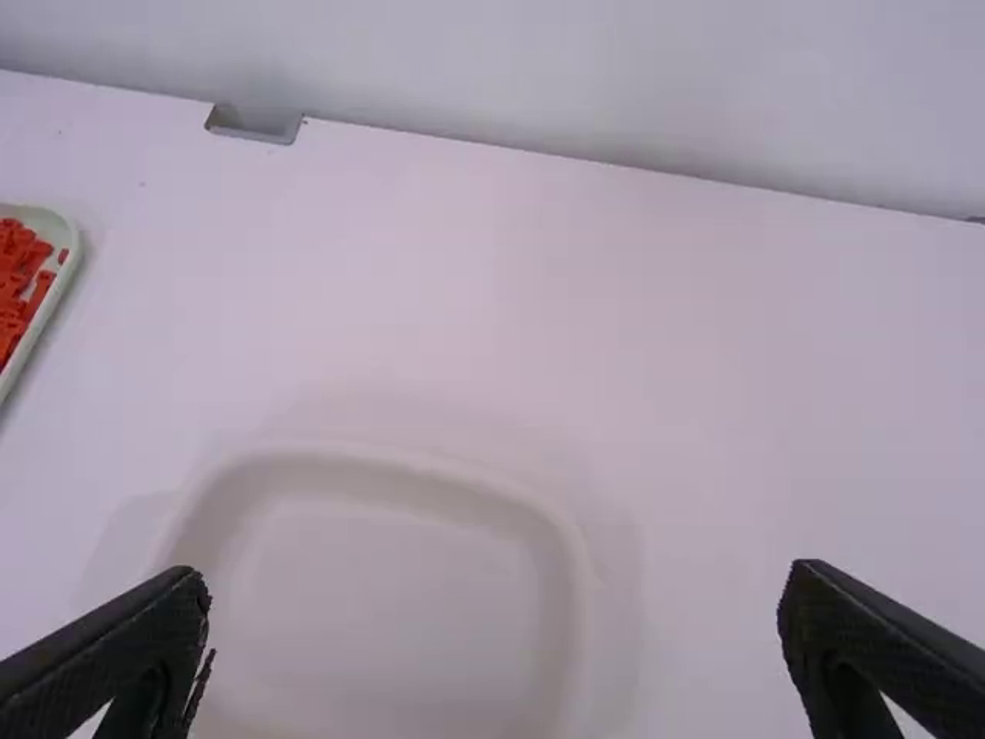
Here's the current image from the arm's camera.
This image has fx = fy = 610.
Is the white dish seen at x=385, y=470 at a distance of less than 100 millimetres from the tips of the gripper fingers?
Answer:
no
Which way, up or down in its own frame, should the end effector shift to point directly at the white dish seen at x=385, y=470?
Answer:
down
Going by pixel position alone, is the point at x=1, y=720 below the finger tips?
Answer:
yes
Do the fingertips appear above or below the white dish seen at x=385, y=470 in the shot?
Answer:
below
